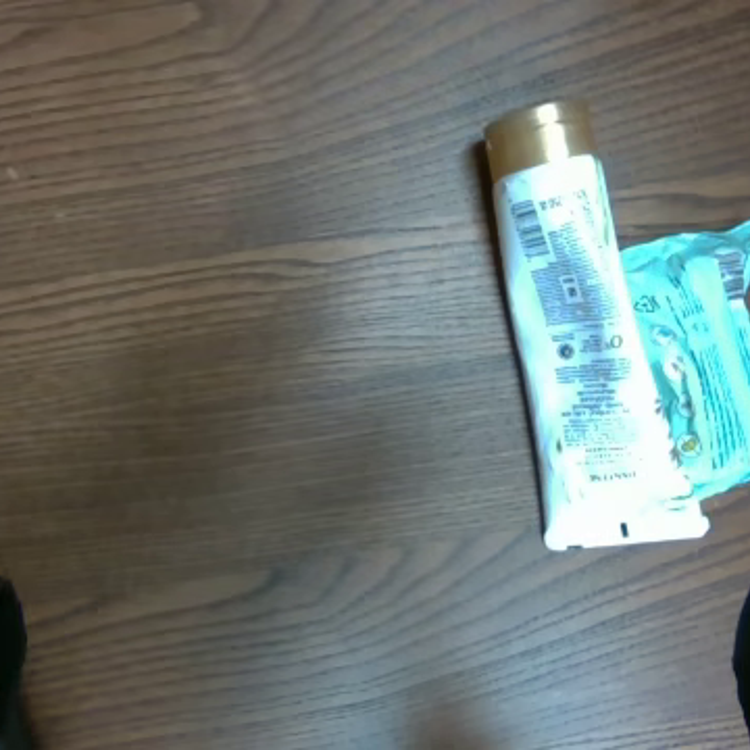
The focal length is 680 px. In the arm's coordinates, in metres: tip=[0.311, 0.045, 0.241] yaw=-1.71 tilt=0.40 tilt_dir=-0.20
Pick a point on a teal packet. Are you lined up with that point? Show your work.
Teal packet: at (728, 405)
Where the gripper would land: (351, 415)
Error right in the image ≈ 0.178 m
Error up in the image ≈ 0.011 m
Image right, in the arm's axes = (cos(yaw), sin(yaw)) = (cos(-1.71), sin(-1.71)) = (-0.139, -0.990)
Image up, in the arm's axes = (-sin(yaw), cos(yaw)) = (0.990, -0.139)
Move = error right × image right + error up × image up = 0.178 × (-0.139, -0.990) + 0.011 × (0.990, -0.139) = (-0.014, -0.178) m
Target = tip + move = (0.311, 0.045) + (-0.014, -0.178) = (0.297, -0.133) m
Length of the move = √((-0.014)² + (-0.178)²) = 0.179 m
Lined up (within 0.02 m)? 0.179 ≥ 0.02, so no
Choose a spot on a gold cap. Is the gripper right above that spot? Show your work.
Gold cap: at (538, 134)
Where the gripper would land: (351, 415)
Error right in the image ≈ 0.080 m
Error up in the image ≈ 0.129 m
Image right, in the arm's axes = (cos(yaw), sin(yaw)) = (cos(-1.71), sin(-1.71)) = (-0.139, -0.990)
Image up, in the arm's axes = (-sin(yaw), cos(yaw)) = (0.990, -0.139)
Move = error right × image right + error up × image up = 0.080 × (-0.139, -0.990) + 0.129 × (0.990, -0.139) = (0.117, -0.097) m
Target = tip + move = (0.311, 0.045) + (0.117, -0.097) = (0.428, -0.052) m
Length of the move = √(0.117² + (-0.097)²) = 0.152 m
Lined up (within 0.02 m)? 0.152 ≥ 0.02, so no
